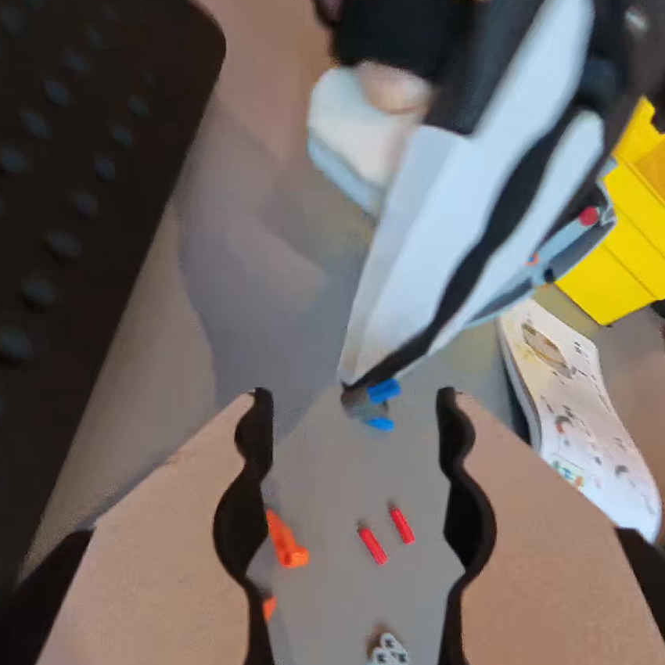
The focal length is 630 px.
How far into the scene is pixel (164, 192), counting from the camera, in inches? about 10.4 inches
Which is closer: pixel (222, 55), pixel (125, 543)? pixel (125, 543)
At what distance from the camera does pixel (1, 231) appear, in inches? about 8.0 inches
Depth check: which is nearer the camera, pixel (186, 497) or pixel (302, 481)? pixel (186, 497)
What depth would a depth sensor at the camera report for pixel (404, 514), in inches? about 10.7 inches
What's the spatial distance between pixel (302, 481) and pixel (125, 543), in inches? about 6.4 inches
What's the straight distance from pixel (186, 497) over to pixel (164, 192), in inches? about 7.4 inches
